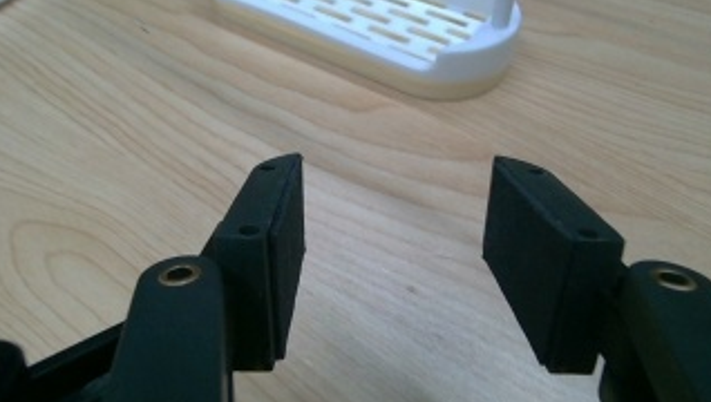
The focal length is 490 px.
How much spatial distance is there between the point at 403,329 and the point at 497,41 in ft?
0.396

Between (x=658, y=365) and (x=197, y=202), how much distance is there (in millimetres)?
153

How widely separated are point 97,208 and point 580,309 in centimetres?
16.5

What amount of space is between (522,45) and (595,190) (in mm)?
92

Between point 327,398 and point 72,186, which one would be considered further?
point 72,186

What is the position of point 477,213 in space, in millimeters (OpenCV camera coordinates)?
(43, 4, 172)

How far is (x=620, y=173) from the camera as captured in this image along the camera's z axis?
0.600ft

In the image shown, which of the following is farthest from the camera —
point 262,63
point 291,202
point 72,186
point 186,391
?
point 262,63

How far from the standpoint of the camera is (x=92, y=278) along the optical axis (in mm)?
160

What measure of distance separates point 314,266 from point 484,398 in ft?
0.209

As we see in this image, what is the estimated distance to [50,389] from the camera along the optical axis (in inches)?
2.49

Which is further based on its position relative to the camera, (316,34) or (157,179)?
(316,34)

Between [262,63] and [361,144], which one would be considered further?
[262,63]

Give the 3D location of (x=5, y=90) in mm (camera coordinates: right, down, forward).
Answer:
(-161, -51, 221)

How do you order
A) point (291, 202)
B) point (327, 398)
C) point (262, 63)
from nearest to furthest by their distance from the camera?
point (291, 202)
point (327, 398)
point (262, 63)

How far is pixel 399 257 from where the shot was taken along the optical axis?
0.532ft

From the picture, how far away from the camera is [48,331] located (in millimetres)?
149

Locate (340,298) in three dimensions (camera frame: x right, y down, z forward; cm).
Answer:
(-0.4, 3.0, 15.4)

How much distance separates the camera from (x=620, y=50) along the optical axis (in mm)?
231

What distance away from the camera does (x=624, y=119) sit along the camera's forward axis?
7.91 inches

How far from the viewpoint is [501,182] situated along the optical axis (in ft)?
0.314

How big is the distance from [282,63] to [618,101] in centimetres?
15.2

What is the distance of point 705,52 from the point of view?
229 millimetres
